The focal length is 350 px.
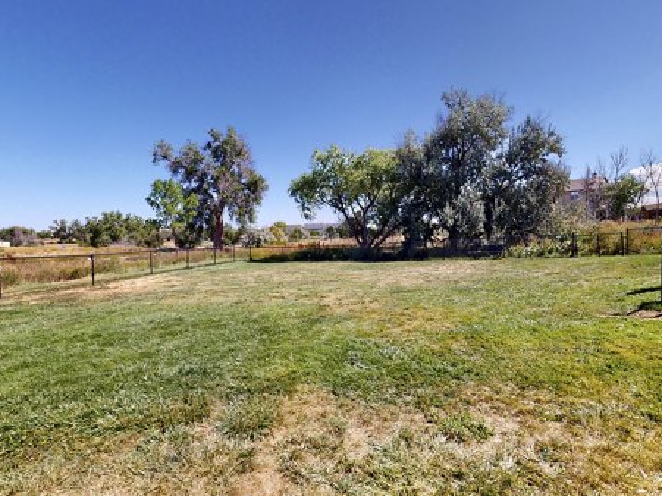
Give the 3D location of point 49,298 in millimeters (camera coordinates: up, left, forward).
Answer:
(-1230, 6849, 8506)

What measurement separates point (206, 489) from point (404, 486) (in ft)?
3.68

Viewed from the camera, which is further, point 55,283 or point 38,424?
point 55,283

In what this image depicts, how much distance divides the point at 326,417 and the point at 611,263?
42.1ft

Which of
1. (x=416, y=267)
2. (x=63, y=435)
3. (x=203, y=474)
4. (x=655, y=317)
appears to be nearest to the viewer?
(x=203, y=474)

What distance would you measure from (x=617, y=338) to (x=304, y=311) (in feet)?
14.4

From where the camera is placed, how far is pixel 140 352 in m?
4.28

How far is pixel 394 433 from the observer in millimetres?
2495

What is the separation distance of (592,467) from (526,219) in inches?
794

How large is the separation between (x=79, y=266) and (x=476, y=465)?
15804 mm

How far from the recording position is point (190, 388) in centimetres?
327

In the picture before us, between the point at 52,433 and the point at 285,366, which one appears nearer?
the point at 52,433

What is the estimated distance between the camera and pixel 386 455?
2.25 m

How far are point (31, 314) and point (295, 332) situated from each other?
5.46m

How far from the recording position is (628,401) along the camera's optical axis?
274cm

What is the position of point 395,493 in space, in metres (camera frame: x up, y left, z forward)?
(-1.34, -0.35, 1.92)

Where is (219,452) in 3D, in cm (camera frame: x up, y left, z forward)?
(-136, 74, 233)

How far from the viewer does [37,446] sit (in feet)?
7.96

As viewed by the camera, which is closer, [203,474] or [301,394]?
[203,474]

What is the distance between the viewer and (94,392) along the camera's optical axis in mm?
3214

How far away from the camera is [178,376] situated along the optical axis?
11.6 ft

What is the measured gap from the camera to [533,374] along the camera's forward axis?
3.29 meters

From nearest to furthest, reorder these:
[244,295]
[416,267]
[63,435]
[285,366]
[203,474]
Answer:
1. [203,474]
2. [63,435]
3. [285,366]
4. [244,295]
5. [416,267]
